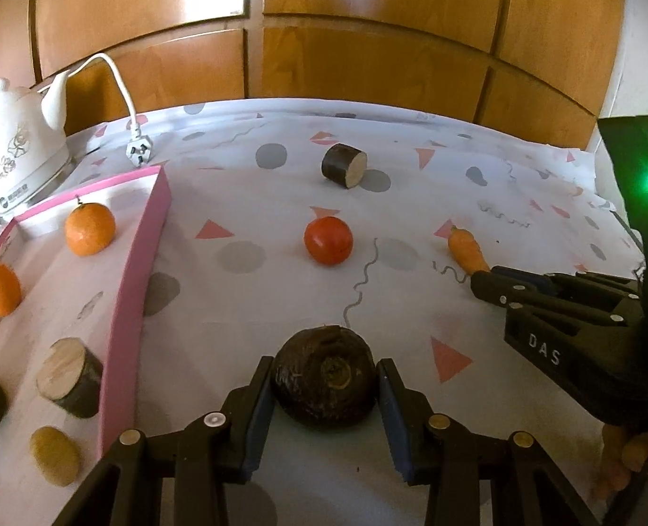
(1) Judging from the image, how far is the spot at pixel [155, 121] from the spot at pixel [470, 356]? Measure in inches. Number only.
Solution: 17.4
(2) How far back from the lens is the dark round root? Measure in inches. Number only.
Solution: 3.8
